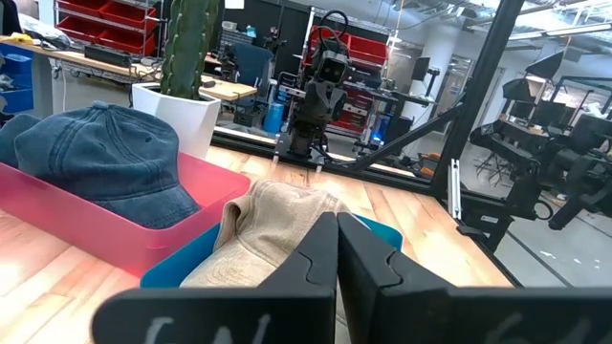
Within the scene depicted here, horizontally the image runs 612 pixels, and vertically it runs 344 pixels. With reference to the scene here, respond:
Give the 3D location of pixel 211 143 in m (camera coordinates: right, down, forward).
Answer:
(-0.242, -0.078, 0.775)

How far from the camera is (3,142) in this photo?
34.3cm

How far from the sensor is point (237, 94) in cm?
216.2

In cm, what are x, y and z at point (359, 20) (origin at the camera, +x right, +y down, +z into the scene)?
(84.5, -259.0, 515.6)

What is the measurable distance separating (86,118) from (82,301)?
7.92 inches

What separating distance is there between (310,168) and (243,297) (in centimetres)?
74.2

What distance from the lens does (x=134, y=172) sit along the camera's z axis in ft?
1.15

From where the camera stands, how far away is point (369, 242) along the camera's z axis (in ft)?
0.26

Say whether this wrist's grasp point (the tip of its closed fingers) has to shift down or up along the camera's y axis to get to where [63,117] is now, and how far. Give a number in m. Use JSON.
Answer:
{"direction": "up", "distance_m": 0.082}

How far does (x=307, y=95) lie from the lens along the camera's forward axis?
56.6cm

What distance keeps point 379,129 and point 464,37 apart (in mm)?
1803

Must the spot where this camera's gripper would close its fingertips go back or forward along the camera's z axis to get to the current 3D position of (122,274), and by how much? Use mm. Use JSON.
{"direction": "forward", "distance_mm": 205}

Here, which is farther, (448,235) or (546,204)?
(546,204)

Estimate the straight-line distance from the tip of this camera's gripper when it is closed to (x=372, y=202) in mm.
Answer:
575

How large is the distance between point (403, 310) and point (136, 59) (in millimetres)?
2729

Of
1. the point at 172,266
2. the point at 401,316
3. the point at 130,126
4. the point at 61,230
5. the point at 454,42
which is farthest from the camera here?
the point at 454,42

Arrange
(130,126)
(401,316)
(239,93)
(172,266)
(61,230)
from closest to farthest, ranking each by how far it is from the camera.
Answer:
(401,316), (172,266), (61,230), (130,126), (239,93)

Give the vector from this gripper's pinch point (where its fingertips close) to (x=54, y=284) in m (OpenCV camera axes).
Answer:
(-0.246, 0.083, 0.175)

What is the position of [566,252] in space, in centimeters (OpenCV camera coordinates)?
(264.0, 79.5, 313.1)

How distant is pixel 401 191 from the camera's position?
78.7 centimetres

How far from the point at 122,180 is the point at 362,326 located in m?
0.35

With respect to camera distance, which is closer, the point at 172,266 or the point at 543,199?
the point at 172,266

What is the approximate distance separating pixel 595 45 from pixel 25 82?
7.09 metres

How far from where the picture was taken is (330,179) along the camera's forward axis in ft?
2.44

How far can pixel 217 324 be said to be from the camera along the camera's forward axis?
3.5 cm

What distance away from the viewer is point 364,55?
17.040 ft

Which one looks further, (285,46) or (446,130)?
(285,46)
